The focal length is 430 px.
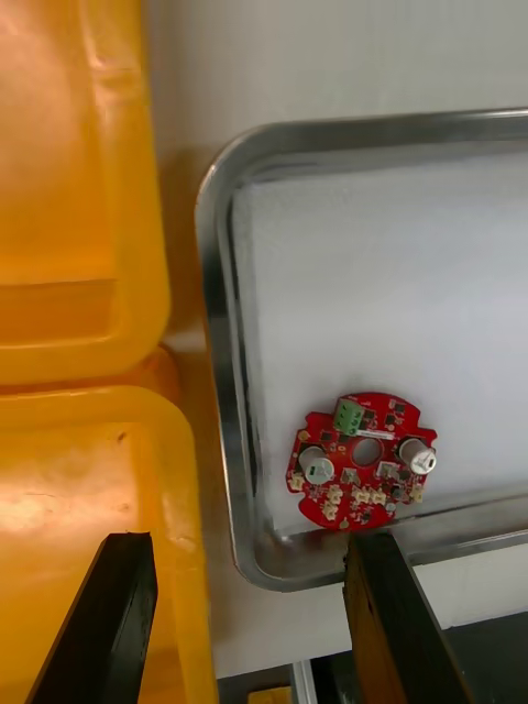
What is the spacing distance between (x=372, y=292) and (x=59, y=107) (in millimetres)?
166

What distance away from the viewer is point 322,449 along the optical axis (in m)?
0.25

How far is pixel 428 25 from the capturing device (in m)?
0.19

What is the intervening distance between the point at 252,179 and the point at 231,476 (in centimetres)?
14.6

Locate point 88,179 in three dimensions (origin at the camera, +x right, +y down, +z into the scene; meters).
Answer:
(-0.072, -0.070, 0.187)

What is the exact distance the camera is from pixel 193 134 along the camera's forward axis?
189 millimetres

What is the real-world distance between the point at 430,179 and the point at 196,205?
0.12 meters

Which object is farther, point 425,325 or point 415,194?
point 425,325

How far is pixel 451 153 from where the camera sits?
204 millimetres

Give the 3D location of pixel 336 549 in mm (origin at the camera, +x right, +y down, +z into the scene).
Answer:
(52, 131, 271)

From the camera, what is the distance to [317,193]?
204 millimetres

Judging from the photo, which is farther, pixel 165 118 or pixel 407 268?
pixel 407 268

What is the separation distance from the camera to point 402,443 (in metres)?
0.26

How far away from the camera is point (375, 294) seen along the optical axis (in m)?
0.23

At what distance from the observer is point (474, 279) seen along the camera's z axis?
0.23m

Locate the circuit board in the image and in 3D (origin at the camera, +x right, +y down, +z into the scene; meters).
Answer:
(362, 460), at (0.065, 0.071, 0.258)

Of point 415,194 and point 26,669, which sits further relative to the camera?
point 26,669

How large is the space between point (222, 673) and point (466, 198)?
368 mm
